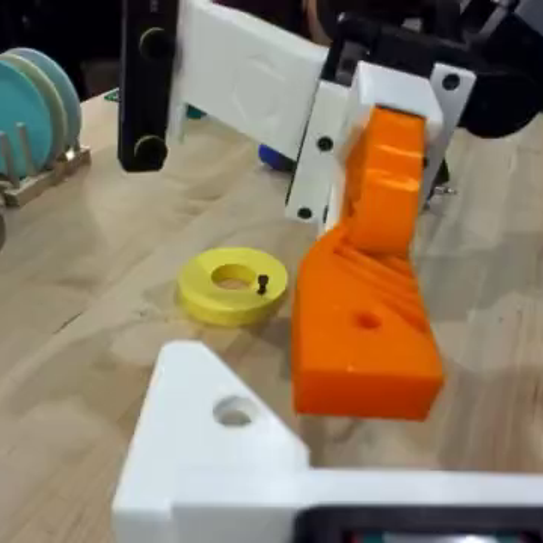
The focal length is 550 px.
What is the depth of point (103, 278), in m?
0.467
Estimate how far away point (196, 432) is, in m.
0.122
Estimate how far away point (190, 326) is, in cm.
42.3
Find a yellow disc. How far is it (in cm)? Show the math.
Location: (223, 279)
Opposite edges: (178, 286), (285, 286)
Size in pixels = 285 - 178 = 107 px
Real size: about 8.5 cm
Distance from the camera = focal length * real size / size in pixels = 550 * 8.5 / 107 = 43.7 cm
